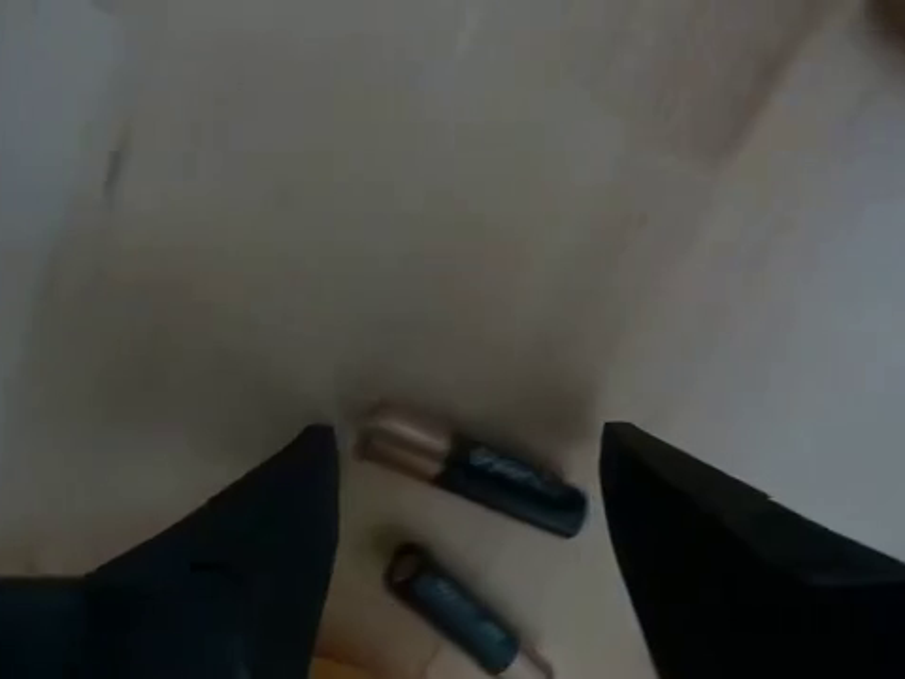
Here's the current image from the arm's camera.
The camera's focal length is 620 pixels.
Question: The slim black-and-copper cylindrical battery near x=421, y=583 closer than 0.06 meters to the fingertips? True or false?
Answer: true

